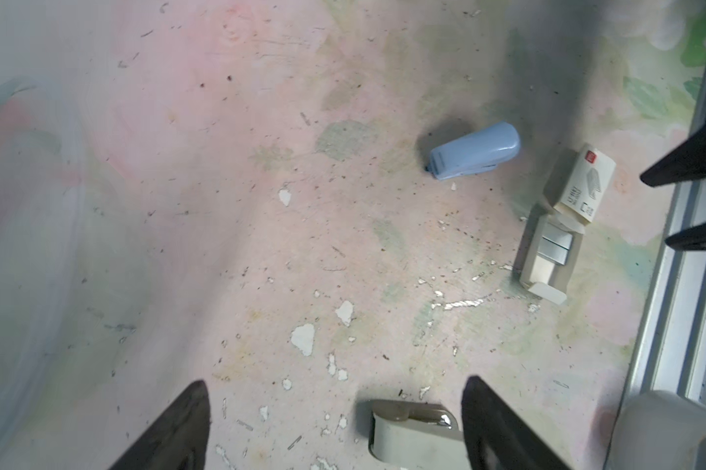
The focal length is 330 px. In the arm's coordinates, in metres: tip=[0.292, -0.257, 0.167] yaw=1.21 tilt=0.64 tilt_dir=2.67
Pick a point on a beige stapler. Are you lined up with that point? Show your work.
Beige stapler: pixel (416, 429)
Where the gripper would land if lowered straight down: (312, 311)
Error right in the image ~ 0.070 m
Error up in the image ~ -0.070 m
Image right, in the arm's axes = (cos(yaw), sin(yaw)) = (cos(1.21), sin(1.21)) = (0.353, 0.936)
Image up, in the arm's axes = (-sin(yaw), cos(yaw)) = (-0.936, 0.353)
Move = error right * image right + error up * image up = 0.070 * (0.353, 0.936) + (-0.070) * (-0.936, 0.353) = (0.090, 0.041) m
Goal = tip + move = (0.292, -0.257) + (0.090, 0.041) = (0.382, -0.216) m
Distance to move = sqrt(0.090**2 + 0.041**2) = 0.099 m
Lined up (within 0.02 m)? 0.099 >= 0.02, so no
